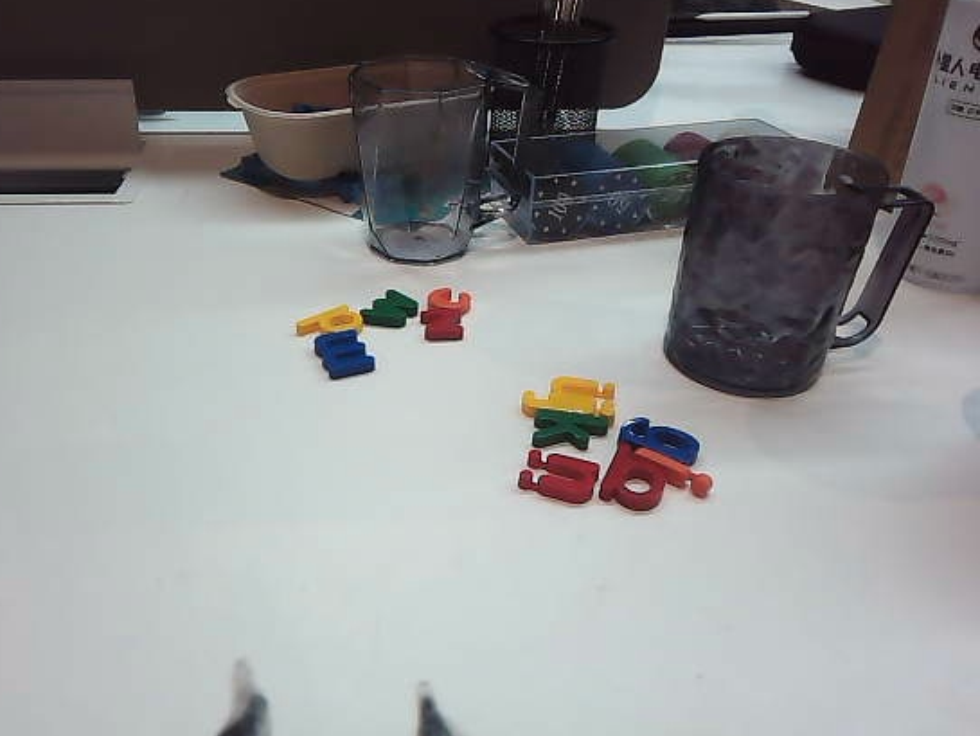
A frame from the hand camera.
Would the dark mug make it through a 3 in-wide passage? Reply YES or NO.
NO
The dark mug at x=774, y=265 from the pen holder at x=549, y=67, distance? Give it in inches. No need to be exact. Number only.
12
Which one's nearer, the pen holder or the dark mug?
dark mug
